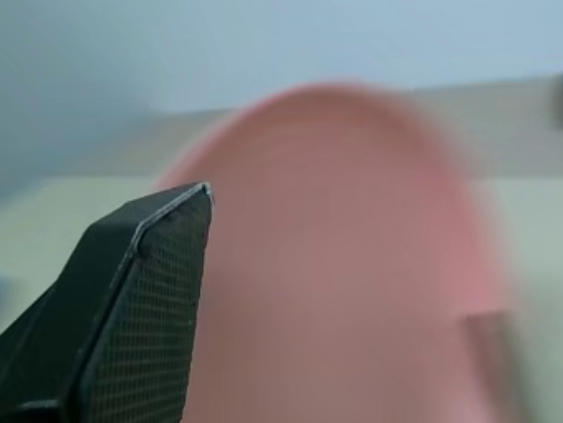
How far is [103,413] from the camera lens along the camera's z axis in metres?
0.065

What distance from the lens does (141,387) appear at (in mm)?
74

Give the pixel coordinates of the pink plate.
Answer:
[327, 309]

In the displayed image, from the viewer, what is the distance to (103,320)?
0.216 ft

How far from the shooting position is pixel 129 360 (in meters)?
0.071

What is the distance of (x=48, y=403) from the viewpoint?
59mm

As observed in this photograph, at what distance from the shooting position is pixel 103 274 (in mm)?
70

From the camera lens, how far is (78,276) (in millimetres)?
71

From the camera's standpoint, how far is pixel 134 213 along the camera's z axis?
82 mm
